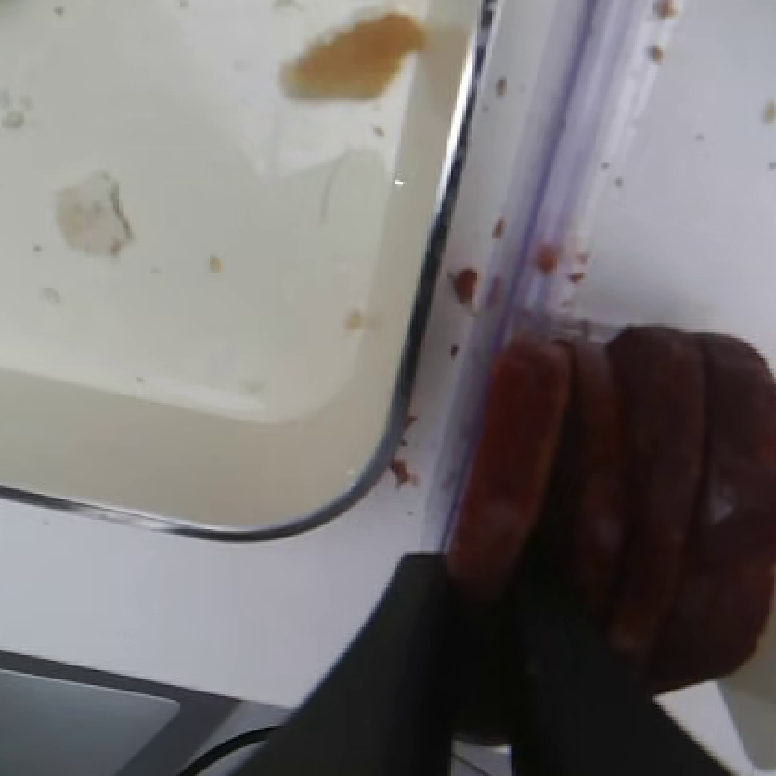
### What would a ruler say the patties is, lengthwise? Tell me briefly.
Based on the photo, the length of the patties is estimated at 1.3 in.

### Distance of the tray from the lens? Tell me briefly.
Measured from the camera, the tray is 6.3 in away.

